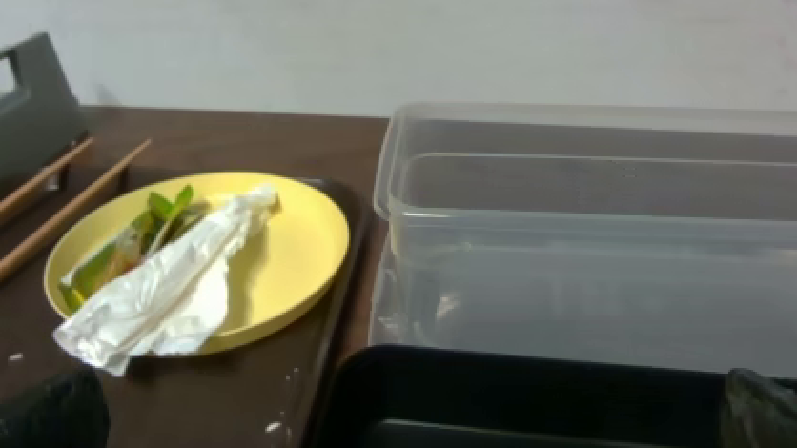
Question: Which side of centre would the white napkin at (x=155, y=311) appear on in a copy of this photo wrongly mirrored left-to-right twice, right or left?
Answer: Left

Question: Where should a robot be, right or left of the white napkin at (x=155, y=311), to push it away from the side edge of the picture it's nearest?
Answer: Left

